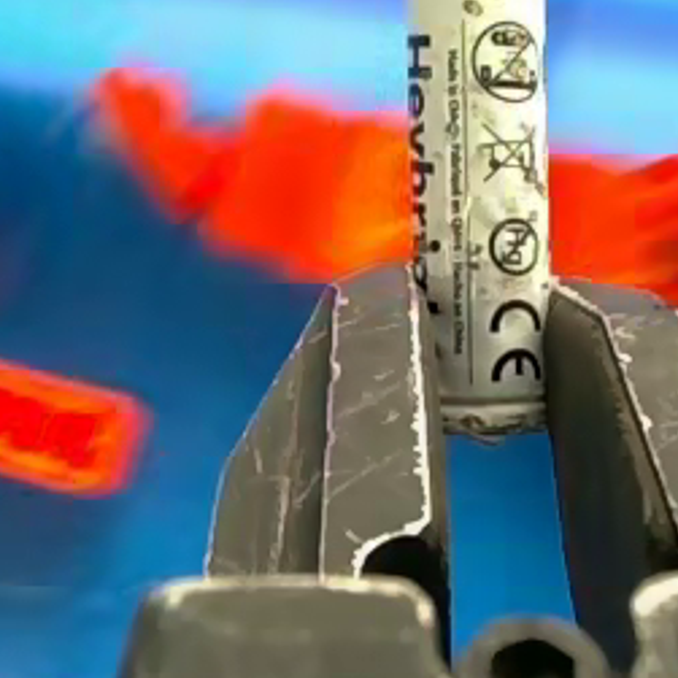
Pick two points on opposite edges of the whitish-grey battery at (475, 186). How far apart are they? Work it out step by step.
True size: about 1.3 cm
Endpoints: (411, 188), (546, 184)
Size in pixels = sqrt((546 - 411)^2 + (188 - 184)^2) = 135 px
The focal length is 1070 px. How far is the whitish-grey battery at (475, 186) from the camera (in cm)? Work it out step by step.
Depth = focal length * true size / size in pixels = 1070 * 1.3 / 135 = 10.3 cm
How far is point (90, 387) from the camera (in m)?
0.213
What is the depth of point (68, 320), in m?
0.218
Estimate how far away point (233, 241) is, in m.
0.214
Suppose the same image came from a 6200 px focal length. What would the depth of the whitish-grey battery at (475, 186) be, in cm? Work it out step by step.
Depth = focal length * true size / size in pixels = 6200 * 1.3 / 135 = 59.7 cm
